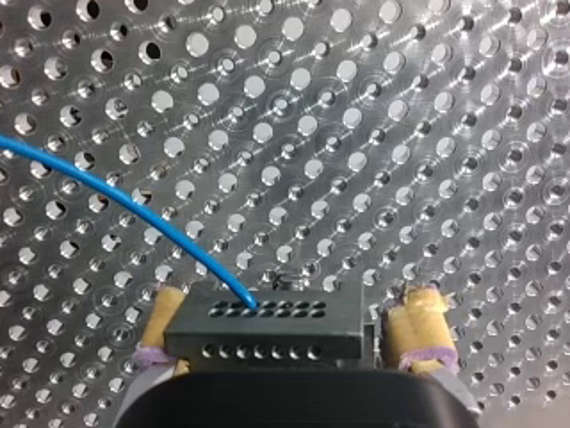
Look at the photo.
depth of the spot at 4,355
Measure in cm. No need to be exact.
=> 28
50 centimeters — is the spot at 519,134 closer than that to the camera?
=> yes
How much distance separates the camera from the spot at 488,286 in cm? No need to be exact.
=> 27
What depth does the camera see the spot at 271,168 at in cm? No need to be exact.
=> 25
